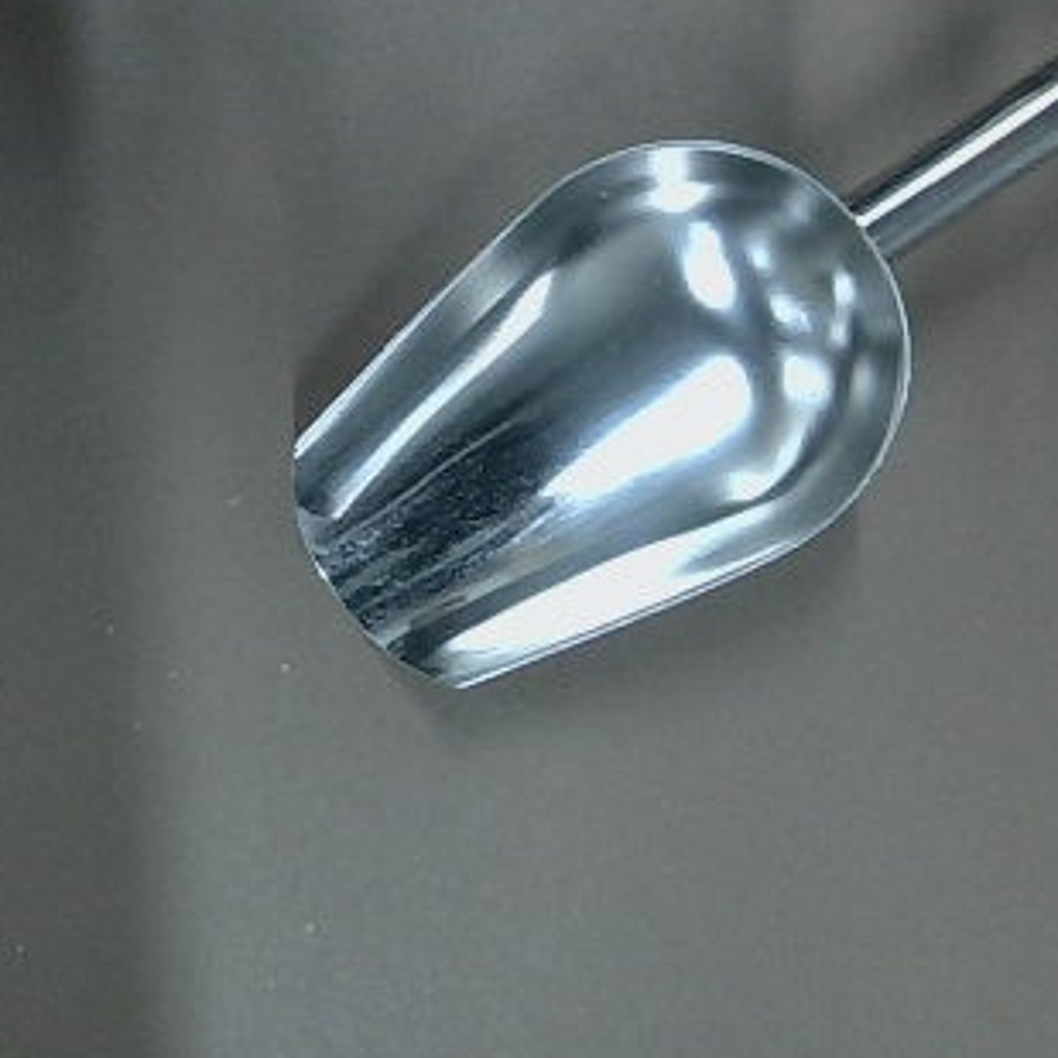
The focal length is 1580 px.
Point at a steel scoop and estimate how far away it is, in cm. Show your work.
Location: (648, 392)
Endpoints: (704, 141), (872, 478)
Size in pixels = sqrt((872 - 704)^2 + (478 - 141)^2) = 377 px
True size: about 8.5 cm
Depth = focal length * true size / size in pixels = 1580 * 8.5 / 377 = 35.6 cm
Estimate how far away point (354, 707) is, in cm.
38.6
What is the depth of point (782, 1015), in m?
0.38
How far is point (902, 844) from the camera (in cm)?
38.7
